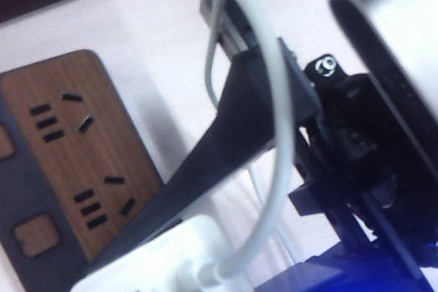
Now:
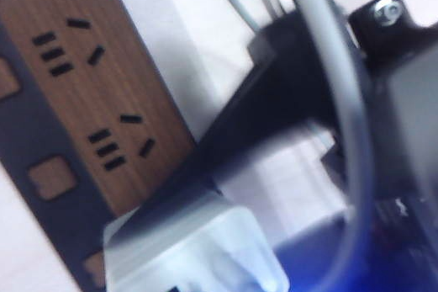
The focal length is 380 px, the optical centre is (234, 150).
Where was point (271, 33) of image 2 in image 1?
moved
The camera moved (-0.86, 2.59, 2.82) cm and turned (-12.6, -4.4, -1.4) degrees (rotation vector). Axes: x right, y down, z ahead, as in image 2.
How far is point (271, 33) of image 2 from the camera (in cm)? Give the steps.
Match in image 1: it moved, so can't triangulate
Depth by eye: about 7.9 cm
